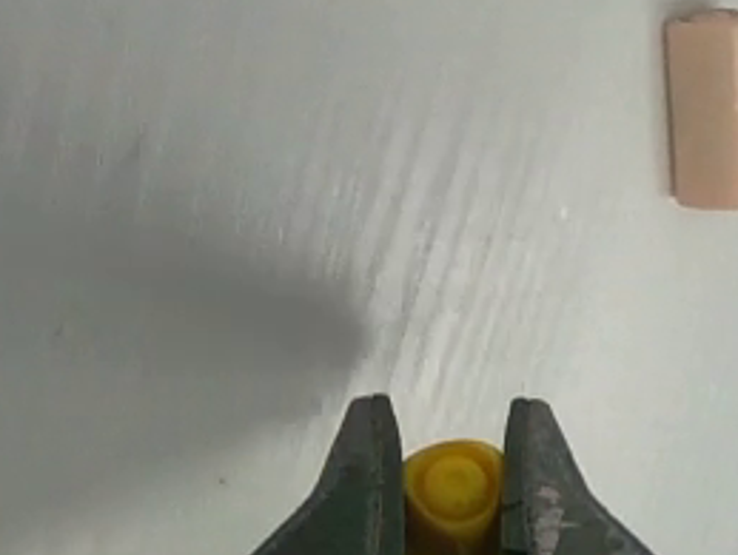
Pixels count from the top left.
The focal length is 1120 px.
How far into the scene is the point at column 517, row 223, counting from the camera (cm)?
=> It's about 16.2 cm away.
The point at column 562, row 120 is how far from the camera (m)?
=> 0.161 m, roughly.
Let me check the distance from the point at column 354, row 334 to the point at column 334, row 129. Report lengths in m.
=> About 0.029 m, straight-line.
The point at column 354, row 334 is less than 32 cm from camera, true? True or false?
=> true
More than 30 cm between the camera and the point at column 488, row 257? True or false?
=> false
